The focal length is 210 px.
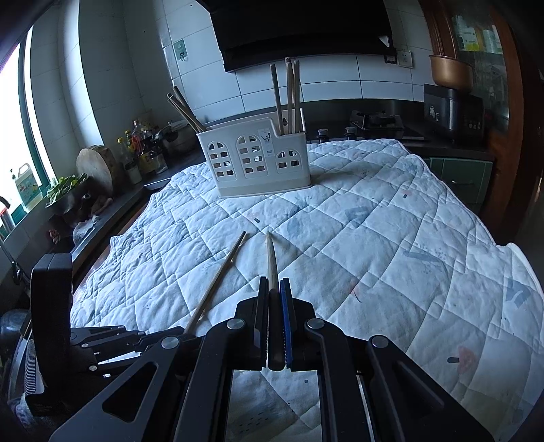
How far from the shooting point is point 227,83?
92.9cm

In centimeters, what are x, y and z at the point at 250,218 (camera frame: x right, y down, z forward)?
(-3.4, -2.1, 34.0)

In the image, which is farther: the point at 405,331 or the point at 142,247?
the point at 142,247

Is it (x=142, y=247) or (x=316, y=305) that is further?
(x=142, y=247)

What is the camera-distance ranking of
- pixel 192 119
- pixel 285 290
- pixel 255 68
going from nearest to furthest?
pixel 285 290 < pixel 192 119 < pixel 255 68

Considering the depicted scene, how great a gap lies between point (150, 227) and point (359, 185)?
432 millimetres

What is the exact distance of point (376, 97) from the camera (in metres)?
0.865

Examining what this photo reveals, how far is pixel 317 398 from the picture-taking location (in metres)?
0.122

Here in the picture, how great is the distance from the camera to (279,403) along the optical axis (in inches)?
4.88

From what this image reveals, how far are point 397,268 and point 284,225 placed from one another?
6.59 inches

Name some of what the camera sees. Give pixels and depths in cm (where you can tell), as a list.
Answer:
- dark cooker (451, 109)
- white holder (255, 162): 35.9 cm
- pale chopstick (271, 258)

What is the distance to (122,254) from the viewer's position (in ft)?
1.130

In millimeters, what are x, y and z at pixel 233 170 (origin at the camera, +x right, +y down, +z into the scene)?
(-71, -115, 377)

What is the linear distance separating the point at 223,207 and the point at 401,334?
13.68 inches

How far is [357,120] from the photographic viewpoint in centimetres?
78.6

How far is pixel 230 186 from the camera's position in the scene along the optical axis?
1.321ft

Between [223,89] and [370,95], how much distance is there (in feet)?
2.671

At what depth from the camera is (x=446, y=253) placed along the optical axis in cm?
19.2
